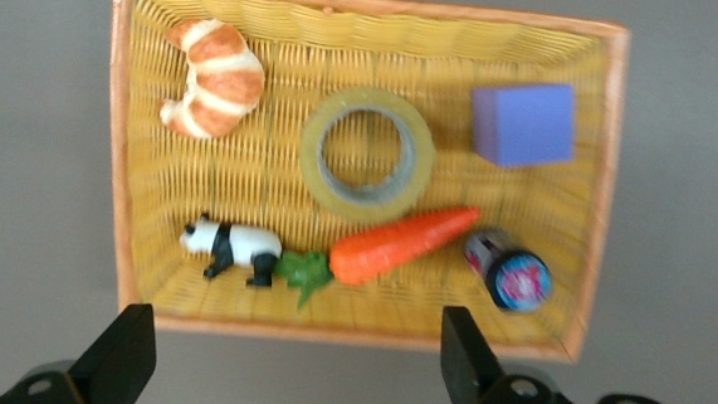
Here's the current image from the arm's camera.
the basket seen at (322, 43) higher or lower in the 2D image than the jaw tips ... higher
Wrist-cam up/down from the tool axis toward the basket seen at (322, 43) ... up
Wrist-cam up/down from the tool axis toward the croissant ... up
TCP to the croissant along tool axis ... 9.0 inches
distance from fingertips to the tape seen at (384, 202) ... 9.9 inches
